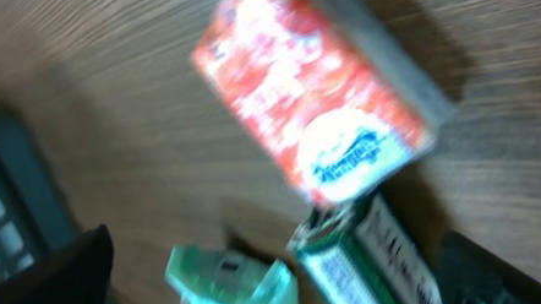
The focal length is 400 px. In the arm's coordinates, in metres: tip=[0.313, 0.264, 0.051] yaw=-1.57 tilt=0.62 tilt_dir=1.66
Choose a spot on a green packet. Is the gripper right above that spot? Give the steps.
Green packet: pixel (238, 292)
Going straight down, the gripper lands at: (346, 170)
Error right in the picture ≈ -0.049 m
Error up in the picture ≈ -0.094 m
Picture right, in the arm's axes = (cos(yaw), sin(yaw)) = (cos(-1.57), sin(-1.57)) = (0.001, -1.000)
Picture up, in the arm's axes = (-sin(yaw), cos(yaw)) = (1.000, 0.001)
Move = error right * picture right + error up * picture up = -0.049 * (0.001, -1.000) + (-0.094) * (1.000, 0.001) = (-0.094, 0.049) m
Target = tip + move = (0.313, 0.264) + (-0.094, 0.049) = (0.219, 0.313) m
Distance to move = sqrt((-0.094)^2 + 0.049^2) = 0.106 m
Lined up (within 0.02 m)? 0.106 >= 0.02, so no
